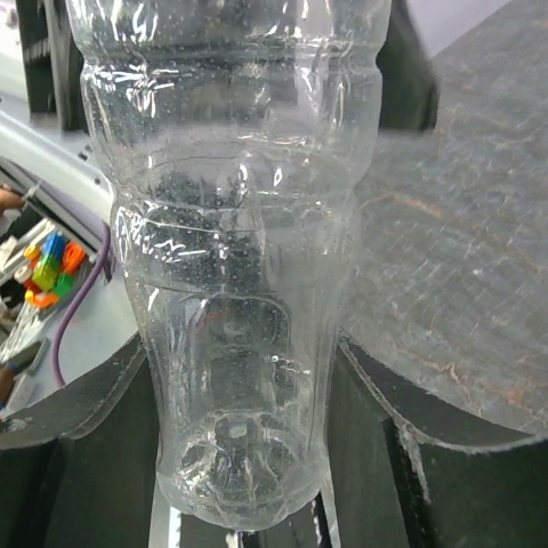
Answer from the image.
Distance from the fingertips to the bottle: 7.8 centimeters.
